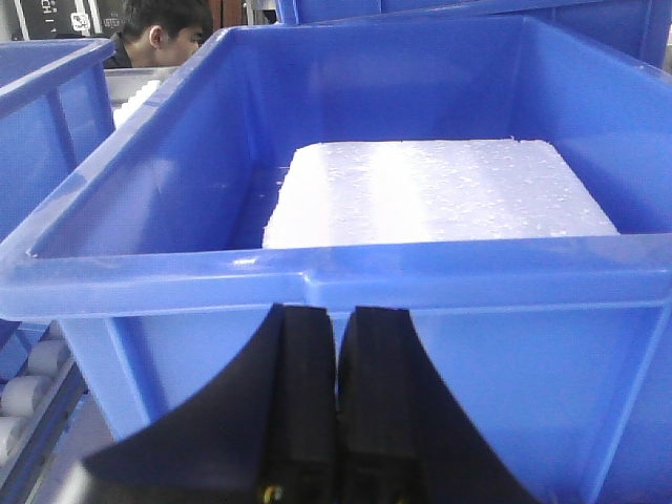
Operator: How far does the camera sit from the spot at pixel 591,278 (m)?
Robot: Around 0.163 m
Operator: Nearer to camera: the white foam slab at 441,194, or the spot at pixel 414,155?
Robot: The white foam slab at 441,194
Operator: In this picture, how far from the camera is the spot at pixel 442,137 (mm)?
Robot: Around 620 mm
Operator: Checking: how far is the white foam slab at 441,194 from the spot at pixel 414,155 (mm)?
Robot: Around 80 mm
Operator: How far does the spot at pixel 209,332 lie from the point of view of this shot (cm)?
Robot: Around 19.6 cm
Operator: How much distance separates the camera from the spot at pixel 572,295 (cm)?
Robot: Around 16.6 cm
